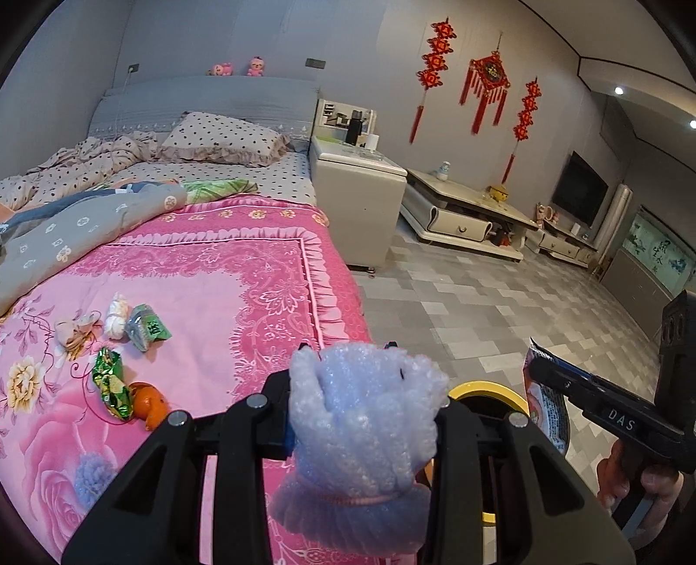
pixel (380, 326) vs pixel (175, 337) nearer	Pixel (175, 337).
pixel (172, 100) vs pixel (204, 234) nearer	Pixel (204, 234).
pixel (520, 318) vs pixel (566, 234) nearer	Pixel (520, 318).
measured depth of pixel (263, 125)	158 centimetres.
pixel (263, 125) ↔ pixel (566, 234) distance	401 centimetres.
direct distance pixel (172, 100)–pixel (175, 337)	209 centimetres.
